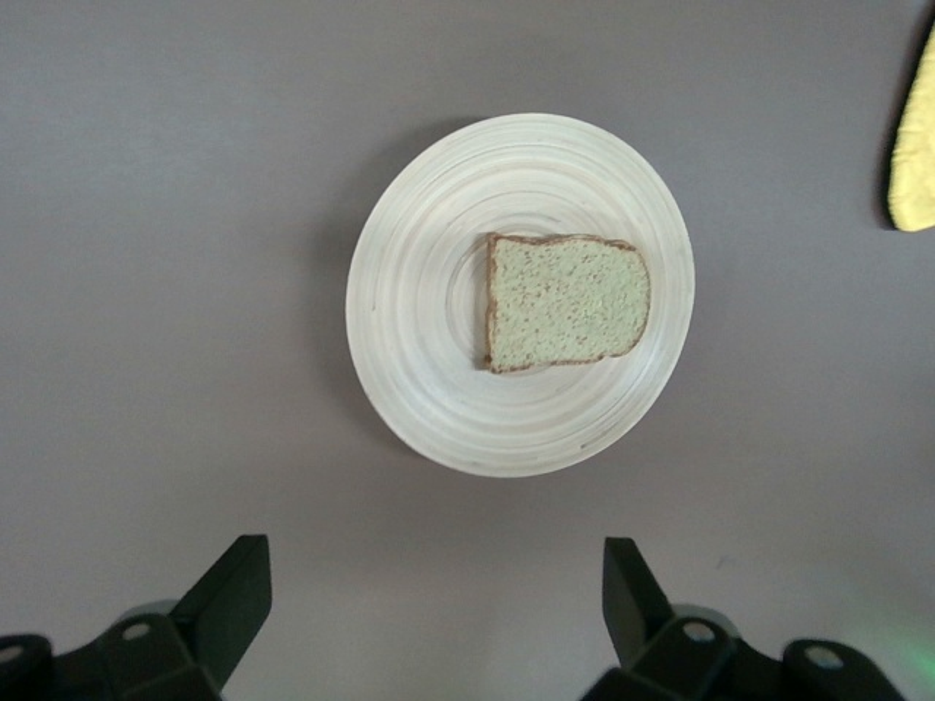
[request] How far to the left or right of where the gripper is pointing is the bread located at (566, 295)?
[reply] right 9.0 centimeters
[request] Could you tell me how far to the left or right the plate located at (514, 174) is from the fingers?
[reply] right 4.4 centimeters
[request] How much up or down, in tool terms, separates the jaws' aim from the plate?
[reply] up 18.3 centimeters
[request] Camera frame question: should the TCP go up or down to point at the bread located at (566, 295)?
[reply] up
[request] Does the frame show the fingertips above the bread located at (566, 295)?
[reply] no
